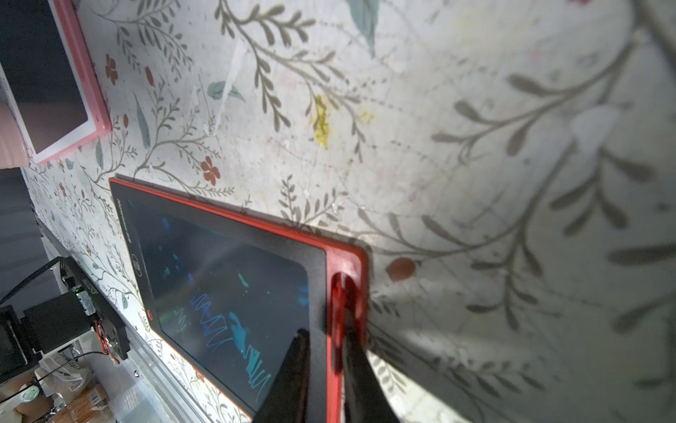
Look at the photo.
the tablet at pixel 236,276 left/right from fingers = 5.0 centimeters to the left
